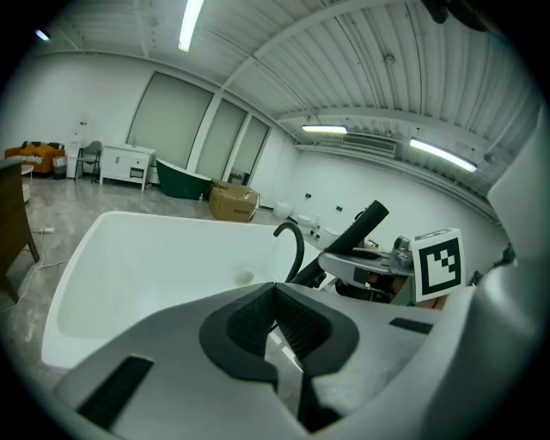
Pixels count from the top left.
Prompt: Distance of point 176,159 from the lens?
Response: 101.0 inches.

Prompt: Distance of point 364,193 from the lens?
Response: 118.4 inches.

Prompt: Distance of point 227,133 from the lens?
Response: 119.1 inches.

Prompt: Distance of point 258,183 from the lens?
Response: 166.1 inches.

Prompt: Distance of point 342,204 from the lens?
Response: 135.0 inches.

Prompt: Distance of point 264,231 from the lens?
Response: 47.6 inches.

